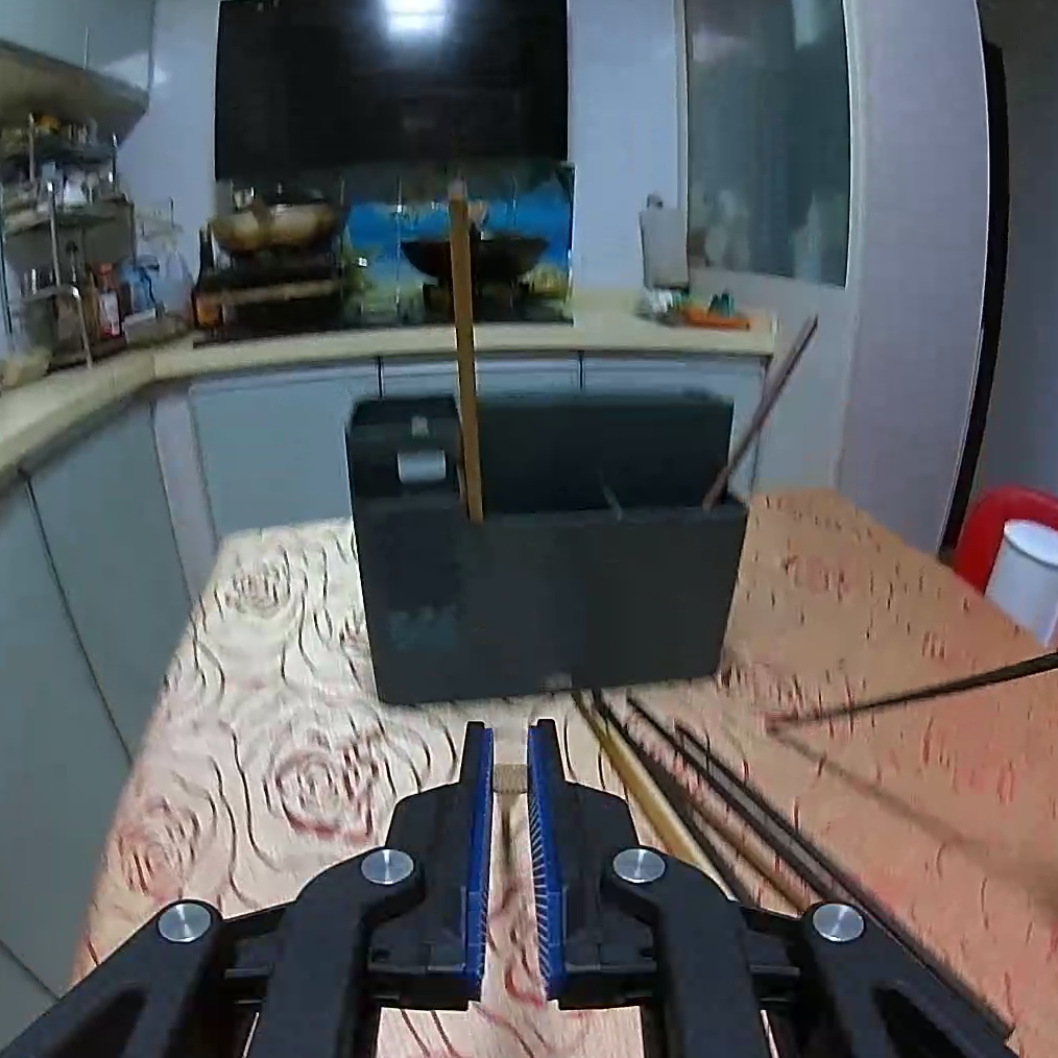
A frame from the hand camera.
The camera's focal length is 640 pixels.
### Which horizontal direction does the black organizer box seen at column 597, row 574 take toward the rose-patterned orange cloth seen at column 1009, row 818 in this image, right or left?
right

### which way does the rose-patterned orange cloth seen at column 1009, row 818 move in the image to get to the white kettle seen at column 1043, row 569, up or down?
up

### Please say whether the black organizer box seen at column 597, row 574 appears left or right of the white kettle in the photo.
left

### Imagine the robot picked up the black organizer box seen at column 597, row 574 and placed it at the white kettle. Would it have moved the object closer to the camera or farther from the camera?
farther

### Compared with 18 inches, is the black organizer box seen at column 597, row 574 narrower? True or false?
true

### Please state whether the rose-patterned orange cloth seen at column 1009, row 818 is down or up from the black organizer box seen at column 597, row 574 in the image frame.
down

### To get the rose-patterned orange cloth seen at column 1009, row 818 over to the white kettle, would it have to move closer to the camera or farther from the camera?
farther

